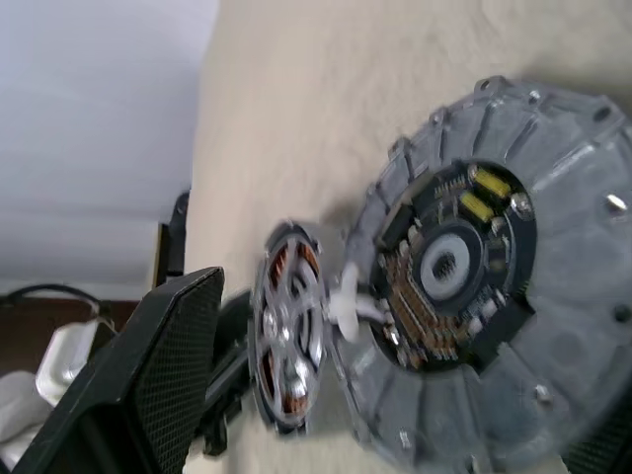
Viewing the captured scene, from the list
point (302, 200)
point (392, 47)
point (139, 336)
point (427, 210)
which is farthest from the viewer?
point (302, 200)

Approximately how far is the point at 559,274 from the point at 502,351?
2.0 centimetres

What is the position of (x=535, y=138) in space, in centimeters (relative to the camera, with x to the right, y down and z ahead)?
(5.1, -2.2, 8.8)

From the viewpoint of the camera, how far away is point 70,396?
6.0 centimetres

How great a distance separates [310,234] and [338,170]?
2.78 inches

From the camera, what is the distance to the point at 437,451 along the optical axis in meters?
0.09

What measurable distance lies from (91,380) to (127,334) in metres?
0.01

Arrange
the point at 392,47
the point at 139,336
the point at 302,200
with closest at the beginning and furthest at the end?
the point at 139,336 → the point at 392,47 → the point at 302,200

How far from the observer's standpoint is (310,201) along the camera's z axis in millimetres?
251

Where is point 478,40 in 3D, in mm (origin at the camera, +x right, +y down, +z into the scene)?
(60, -71, 140)

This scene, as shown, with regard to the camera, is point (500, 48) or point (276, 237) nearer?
point (500, 48)

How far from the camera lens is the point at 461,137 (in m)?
0.11

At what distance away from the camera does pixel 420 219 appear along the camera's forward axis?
117 millimetres

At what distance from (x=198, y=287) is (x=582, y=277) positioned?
0.08 m

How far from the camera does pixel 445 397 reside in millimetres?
93

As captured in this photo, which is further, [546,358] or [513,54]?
[513,54]

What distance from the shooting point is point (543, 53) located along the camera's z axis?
0.12 meters

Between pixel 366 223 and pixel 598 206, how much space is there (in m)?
0.07

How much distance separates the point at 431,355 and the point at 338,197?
0.417 feet

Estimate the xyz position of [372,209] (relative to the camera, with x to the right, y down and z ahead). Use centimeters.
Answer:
(2.1, -1.0, 13.6)

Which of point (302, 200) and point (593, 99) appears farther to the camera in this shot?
point (302, 200)

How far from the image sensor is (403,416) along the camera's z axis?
0.10 metres

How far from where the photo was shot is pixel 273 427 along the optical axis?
0.18 m
